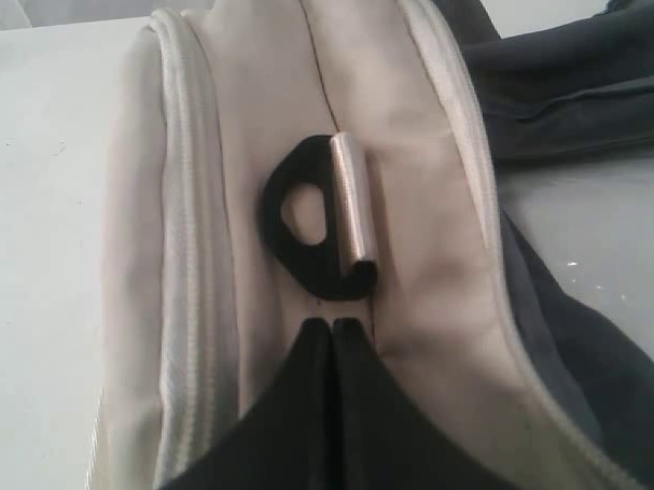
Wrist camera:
range to the spot at (11, 378) ... 10.8 inches
the spot at (141, 1) observed depth ... 26.6 inches
viewer distance to the spot at (29, 66) ... 22.5 inches
camera-to-spot at (182, 128) distance ... 5.4 inches
the spot at (185, 124) vs the spot at (413, 26) farther ... the spot at (413, 26)
distance from camera to the spot at (284, 242) ... 5.4 inches
dist the spot at (29, 66) to the spot at (185, 124) ... 21.5 inches
